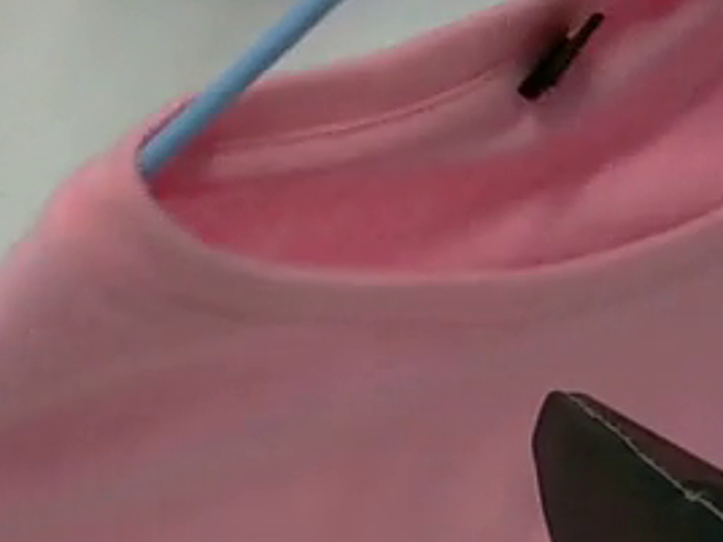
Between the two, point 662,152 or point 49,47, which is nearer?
point 662,152

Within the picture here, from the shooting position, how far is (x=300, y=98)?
18.5 cm

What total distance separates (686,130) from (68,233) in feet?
0.418

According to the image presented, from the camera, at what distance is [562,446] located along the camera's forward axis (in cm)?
13.9

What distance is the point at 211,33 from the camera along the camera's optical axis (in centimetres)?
57.4

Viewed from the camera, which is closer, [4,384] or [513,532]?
[4,384]

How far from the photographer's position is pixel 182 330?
20.5 centimetres

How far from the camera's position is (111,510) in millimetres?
245

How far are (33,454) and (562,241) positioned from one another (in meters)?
0.120

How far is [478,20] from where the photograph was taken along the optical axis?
18.9 cm

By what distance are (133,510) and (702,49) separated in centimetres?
16.1

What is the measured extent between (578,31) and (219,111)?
0.069 metres

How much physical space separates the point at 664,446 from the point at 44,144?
52.5cm

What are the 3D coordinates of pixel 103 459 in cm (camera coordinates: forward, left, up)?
(23.0, 5.8, -4.2)

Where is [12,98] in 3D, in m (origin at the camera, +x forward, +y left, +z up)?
(0.606, 0.206, 0.103)

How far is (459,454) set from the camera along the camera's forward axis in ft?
0.905

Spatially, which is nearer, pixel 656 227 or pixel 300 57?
pixel 656 227

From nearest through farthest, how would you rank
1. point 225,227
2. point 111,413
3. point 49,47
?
1. point 225,227
2. point 111,413
3. point 49,47

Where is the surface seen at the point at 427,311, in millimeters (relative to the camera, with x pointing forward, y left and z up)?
(222, -13, -8)

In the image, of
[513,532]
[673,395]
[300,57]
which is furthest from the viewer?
[300,57]

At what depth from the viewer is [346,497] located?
0.276 meters

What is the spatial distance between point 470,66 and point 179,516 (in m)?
0.133

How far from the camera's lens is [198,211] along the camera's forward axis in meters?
0.194
